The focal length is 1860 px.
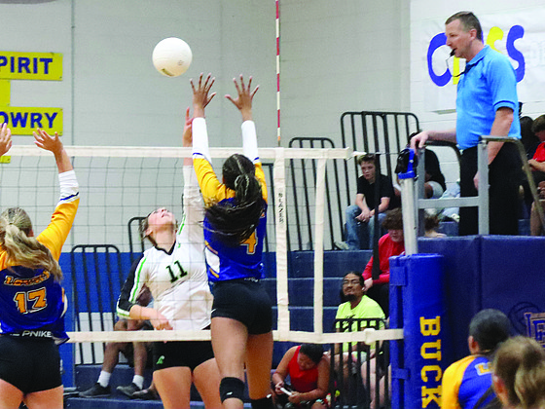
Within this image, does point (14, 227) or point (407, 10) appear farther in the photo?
point (407, 10)

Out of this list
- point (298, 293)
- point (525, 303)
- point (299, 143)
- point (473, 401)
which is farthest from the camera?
point (299, 143)

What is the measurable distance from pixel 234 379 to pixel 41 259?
3.88 ft

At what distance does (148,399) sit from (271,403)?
6.85 meters

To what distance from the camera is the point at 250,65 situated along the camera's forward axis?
23.6 m

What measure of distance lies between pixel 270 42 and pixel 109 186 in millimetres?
3399

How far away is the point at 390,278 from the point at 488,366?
7.63 ft

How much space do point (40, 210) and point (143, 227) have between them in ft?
25.7

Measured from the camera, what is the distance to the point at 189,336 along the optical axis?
12076 millimetres

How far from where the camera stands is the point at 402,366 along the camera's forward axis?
1044 cm

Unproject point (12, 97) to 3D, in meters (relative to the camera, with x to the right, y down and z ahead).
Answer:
(-3.07, -1.26, 21.86)

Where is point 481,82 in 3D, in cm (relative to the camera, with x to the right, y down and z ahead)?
(123, -72, 1097)

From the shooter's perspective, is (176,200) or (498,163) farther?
(176,200)

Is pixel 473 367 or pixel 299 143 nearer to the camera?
pixel 473 367

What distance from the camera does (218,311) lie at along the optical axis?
32.0 ft

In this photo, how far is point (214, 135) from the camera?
23075 mm

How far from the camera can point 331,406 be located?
602 inches

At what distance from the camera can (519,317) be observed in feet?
32.9

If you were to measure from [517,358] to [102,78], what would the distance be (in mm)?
16820

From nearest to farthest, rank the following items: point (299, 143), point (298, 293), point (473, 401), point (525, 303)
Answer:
point (473, 401) < point (525, 303) < point (298, 293) < point (299, 143)

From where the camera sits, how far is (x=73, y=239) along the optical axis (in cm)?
2183

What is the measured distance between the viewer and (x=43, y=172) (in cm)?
2168

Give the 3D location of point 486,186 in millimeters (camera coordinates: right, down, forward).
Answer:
(1184, -100, 10294)
